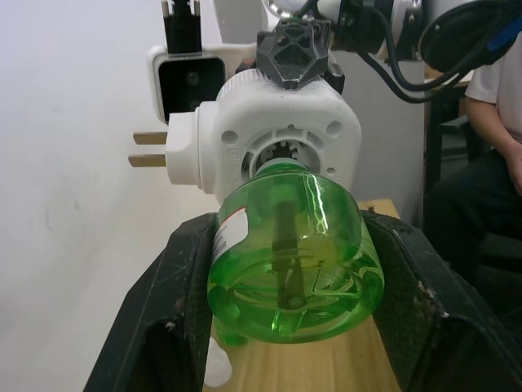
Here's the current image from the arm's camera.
narrower than 3 inches, the green liquid bottle at pixel column 296, row 277? Yes or no? Yes
